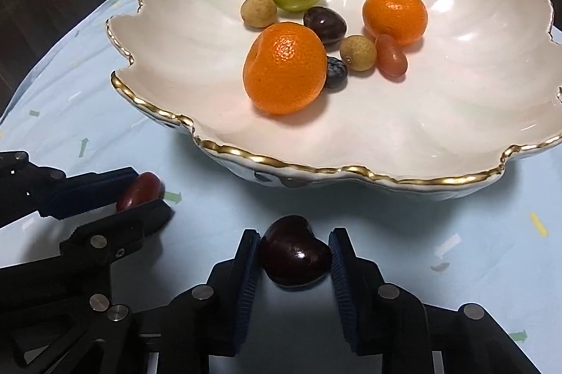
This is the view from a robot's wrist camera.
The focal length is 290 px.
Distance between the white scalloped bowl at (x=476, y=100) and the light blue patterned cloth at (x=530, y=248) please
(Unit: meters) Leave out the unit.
0.092
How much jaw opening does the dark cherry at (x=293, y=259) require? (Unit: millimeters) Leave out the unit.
24
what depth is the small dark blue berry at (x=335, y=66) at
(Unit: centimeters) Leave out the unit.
15.7
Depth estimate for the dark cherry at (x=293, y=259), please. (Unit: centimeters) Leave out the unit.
10.5
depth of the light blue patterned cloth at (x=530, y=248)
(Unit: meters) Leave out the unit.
0.109
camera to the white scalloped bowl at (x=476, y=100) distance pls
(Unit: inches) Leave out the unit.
5.8
